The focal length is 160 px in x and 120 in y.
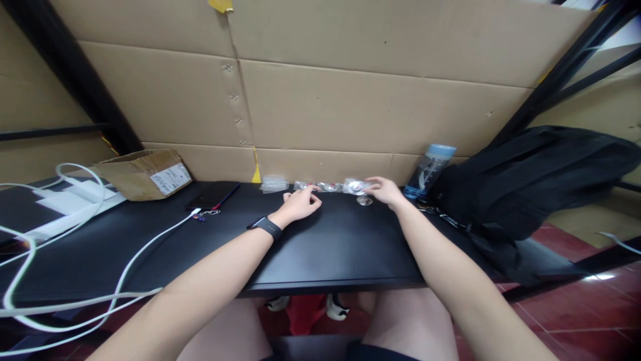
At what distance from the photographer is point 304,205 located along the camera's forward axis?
14.85 inches

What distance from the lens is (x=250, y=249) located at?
253 millimetres

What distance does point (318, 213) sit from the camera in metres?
0.45

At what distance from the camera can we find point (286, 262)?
0.998 ft

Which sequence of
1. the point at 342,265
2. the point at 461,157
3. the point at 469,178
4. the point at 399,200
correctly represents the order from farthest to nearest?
the point at 461,157
the point at 469,178
the point at 399,200
the point at 342,265

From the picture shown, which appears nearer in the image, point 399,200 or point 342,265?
point 342,265

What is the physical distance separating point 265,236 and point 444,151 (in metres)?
0.55

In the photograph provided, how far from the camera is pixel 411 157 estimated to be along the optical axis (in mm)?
561

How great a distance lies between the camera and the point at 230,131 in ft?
1.47

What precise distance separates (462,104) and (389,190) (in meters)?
0.40

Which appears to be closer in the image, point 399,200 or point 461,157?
point 399,200

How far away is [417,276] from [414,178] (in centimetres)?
37.3

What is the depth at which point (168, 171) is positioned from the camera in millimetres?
450

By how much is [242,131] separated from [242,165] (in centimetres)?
14.2

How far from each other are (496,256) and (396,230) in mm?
206

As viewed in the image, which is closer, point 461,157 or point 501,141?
point 501,141

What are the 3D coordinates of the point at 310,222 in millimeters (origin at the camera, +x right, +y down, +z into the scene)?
(-45, 154, 414)

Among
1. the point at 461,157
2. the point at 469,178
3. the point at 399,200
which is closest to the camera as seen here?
the point at 399,200

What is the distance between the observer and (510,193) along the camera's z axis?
373mm

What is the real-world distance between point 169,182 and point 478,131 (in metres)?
0.97

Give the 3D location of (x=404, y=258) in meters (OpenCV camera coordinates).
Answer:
(0.178, 0.243, 0.361)

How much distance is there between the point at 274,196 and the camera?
509 millimetres

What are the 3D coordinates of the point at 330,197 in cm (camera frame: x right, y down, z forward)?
(1.1, 8.2, 52.1)
